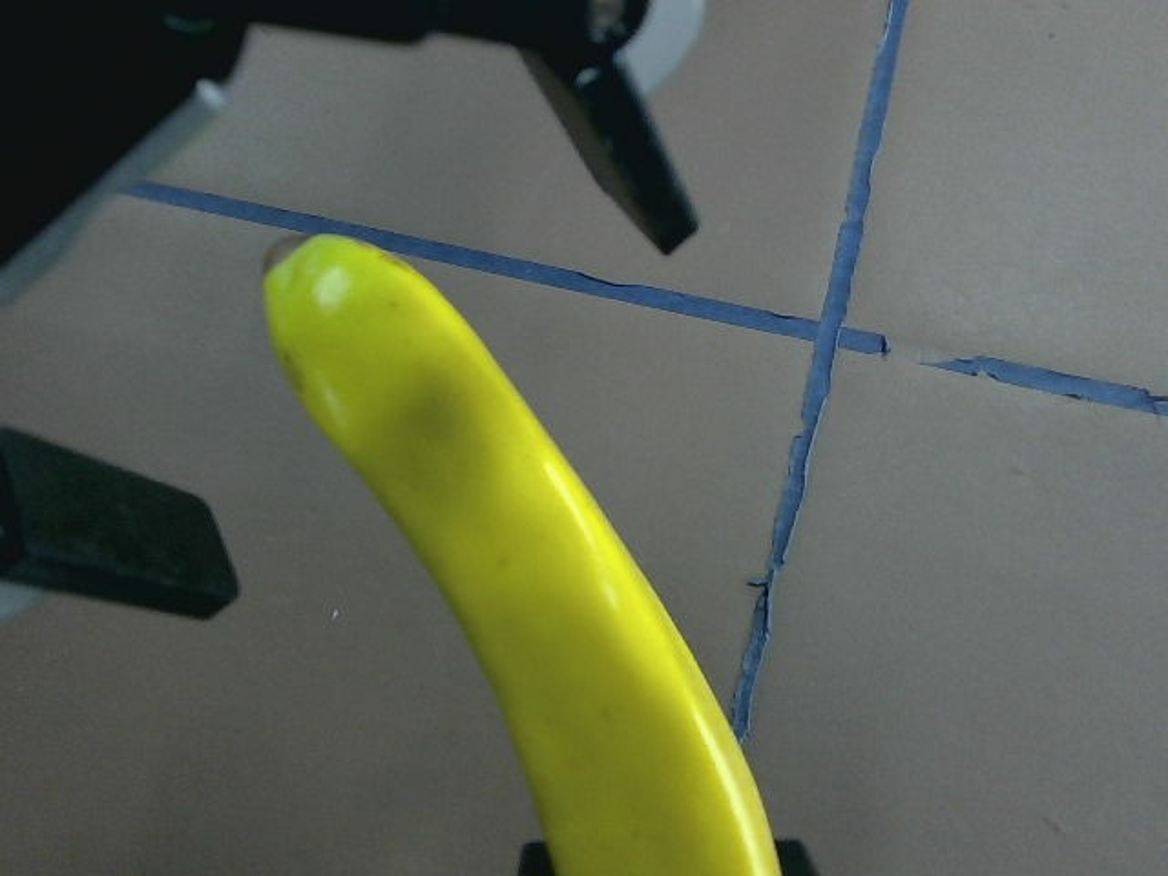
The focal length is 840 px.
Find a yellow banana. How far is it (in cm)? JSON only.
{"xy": [634, 765], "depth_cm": 12.4}
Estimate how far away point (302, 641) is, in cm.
32.8
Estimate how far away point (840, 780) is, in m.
0.29
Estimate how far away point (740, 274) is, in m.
0.37
